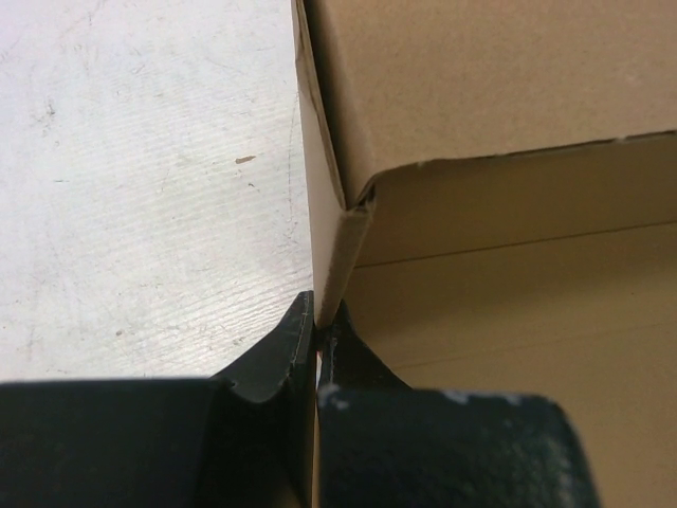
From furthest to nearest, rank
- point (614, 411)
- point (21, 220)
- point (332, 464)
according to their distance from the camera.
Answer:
point (21, 220) > point (614, 411) > point (332, 464)

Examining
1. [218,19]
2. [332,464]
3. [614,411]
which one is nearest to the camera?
[332,464]

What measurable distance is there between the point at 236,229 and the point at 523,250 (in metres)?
0.165

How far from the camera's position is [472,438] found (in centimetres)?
3.1

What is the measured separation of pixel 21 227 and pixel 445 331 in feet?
0.818

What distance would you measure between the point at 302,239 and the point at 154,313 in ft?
0.304

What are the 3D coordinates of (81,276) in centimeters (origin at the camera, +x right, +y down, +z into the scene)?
(-14.5, 1.0, 23.5)

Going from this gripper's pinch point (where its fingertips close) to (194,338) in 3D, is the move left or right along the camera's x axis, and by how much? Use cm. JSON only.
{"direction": "left", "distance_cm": 7.4}

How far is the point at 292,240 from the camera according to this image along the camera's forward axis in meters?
0.245

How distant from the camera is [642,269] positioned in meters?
0.234

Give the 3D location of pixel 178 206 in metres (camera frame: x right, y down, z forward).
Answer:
(-0.094, -0.031, 0.246)

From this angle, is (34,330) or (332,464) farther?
(34,330)

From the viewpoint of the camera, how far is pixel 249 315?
235 mm

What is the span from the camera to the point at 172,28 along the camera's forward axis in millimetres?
271

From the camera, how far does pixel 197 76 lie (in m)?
0.265

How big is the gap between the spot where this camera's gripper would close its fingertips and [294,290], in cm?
9.2

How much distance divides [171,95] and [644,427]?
331mm

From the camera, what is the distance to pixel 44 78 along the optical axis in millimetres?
259

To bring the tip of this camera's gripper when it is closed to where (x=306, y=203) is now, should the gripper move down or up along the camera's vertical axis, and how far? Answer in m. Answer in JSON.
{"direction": "up", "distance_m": 0.050}

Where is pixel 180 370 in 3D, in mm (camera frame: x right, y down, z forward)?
(-85, 61, 227)

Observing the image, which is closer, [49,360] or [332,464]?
[332,464]

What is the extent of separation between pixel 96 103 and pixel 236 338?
172mm

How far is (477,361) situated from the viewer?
224mm

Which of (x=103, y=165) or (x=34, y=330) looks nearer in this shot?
(x=34, y=330)

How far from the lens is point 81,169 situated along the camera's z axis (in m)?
0.248

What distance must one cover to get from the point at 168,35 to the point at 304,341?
259 millimetres

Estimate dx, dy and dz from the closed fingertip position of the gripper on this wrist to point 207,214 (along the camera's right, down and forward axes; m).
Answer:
(-0.071, -0.043, 0.097)
